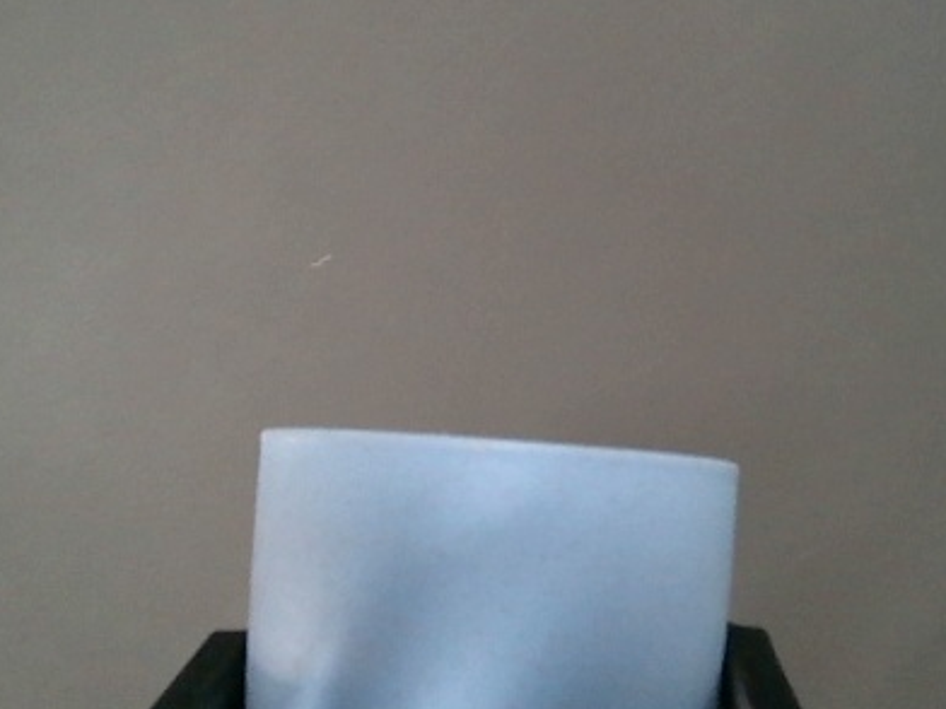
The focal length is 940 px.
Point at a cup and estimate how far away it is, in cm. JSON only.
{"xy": [488, 618], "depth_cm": 11.0}
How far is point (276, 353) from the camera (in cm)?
54.7
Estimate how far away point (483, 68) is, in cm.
49.5
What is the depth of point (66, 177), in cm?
51.4
